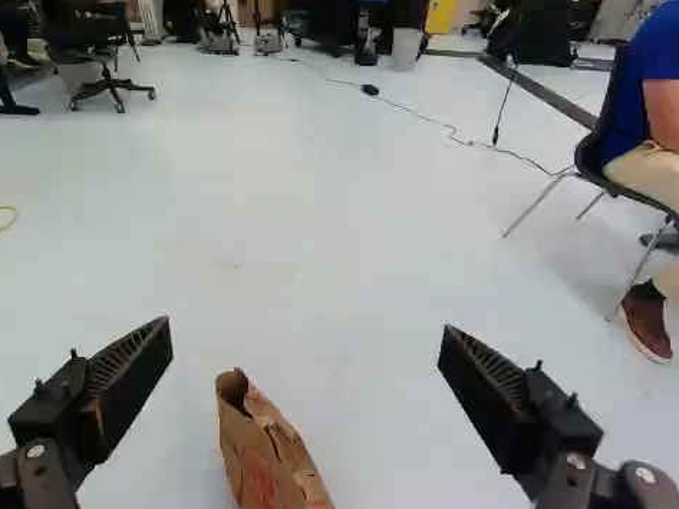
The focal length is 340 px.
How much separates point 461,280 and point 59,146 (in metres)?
2.544

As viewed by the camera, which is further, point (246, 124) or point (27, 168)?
point (246, 124)

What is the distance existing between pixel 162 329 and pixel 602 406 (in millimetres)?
1375

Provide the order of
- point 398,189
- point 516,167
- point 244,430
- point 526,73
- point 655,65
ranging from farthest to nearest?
point 526,73, point 516,167, point 398,189, point 655,65, point 244,430

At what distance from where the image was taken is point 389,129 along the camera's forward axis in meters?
2.672

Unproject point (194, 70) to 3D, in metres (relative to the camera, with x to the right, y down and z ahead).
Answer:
(-1.579, -2.006, 3.556)

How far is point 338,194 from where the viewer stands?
1.893 meters

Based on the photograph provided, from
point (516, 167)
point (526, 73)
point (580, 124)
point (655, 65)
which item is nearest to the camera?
point (655, 65)

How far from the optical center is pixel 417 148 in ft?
8.047

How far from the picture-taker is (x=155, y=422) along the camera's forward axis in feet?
3.002

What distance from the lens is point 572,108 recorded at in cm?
346.8

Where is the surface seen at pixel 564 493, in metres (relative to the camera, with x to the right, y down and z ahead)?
(0.063, 0.067, 0.100)

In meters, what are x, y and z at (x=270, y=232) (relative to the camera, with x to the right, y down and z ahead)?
(-0.327, -0.102, 1.586)

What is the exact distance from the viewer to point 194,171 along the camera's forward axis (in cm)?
194.7

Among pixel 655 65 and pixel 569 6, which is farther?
pixel 569 6

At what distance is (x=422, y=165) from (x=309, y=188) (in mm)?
807

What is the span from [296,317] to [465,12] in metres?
6.511

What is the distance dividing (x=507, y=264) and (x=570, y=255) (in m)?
0.349

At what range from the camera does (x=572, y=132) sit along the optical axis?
9.680 feet

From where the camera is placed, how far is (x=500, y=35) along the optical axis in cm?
506.6

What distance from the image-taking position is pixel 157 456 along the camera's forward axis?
2.797 ft

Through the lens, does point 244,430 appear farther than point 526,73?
No

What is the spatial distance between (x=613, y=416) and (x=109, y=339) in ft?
5.280
